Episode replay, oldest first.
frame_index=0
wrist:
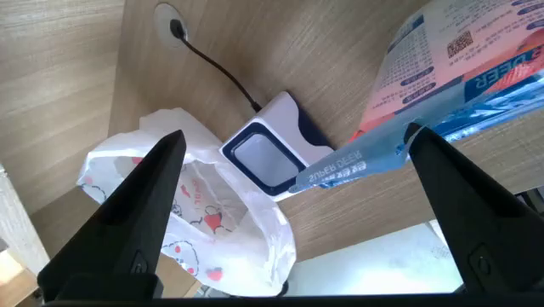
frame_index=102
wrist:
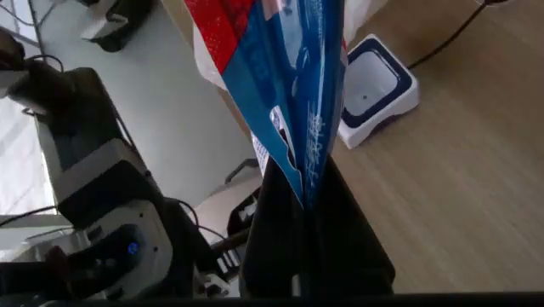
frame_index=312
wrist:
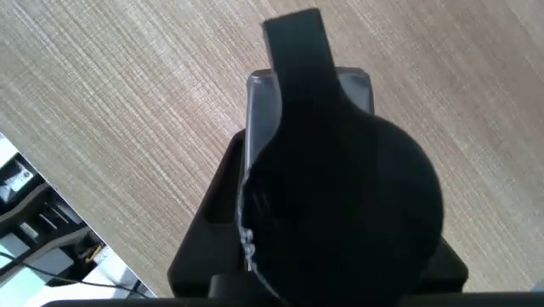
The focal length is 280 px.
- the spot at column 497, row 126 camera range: 200 millimetres.
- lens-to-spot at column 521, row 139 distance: 203 millimetres.
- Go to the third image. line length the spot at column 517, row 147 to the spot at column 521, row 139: 7 millimetres.
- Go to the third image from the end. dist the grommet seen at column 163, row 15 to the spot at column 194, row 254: 368 millimetres.
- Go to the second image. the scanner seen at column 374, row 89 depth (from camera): 327 millimetres.
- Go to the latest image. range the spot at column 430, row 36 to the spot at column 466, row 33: 29 millimetres.
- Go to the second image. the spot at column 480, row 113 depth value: 317 millimetres.
